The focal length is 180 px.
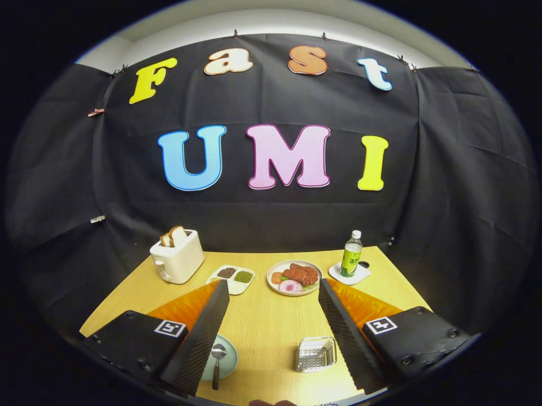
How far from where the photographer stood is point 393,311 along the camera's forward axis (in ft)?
0.23

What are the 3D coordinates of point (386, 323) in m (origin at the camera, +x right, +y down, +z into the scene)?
(0.055, 0.065, 0.056)

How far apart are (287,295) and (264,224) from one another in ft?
1.33

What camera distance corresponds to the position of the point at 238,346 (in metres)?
0.32

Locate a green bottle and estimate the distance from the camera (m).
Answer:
(352, 254), 0.552 m

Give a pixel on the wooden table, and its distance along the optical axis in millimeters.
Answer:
(270, 332), 375 millimeters

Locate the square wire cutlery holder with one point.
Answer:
(314, 355)

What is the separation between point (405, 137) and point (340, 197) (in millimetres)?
559

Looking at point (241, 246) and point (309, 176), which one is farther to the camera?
point (241, 246)

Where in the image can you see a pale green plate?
(226, 361)

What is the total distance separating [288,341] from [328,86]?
1.12m

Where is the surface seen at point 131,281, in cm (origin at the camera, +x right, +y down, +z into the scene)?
(-59.1, 36.7, 54.4)

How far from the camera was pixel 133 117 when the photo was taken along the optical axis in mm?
679

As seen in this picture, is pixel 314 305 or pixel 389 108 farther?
pixel 389 108

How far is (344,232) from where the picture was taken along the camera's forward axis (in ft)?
2.90

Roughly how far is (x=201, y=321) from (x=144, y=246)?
1.11 meters

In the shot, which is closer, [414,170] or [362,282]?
[362,282]

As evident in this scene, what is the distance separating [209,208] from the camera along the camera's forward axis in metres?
0.83

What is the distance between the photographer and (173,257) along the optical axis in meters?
0.55

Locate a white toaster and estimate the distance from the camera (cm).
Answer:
(177,256), 57.1 cm

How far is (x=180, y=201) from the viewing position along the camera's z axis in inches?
32.24

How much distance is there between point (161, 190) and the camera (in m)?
0.80
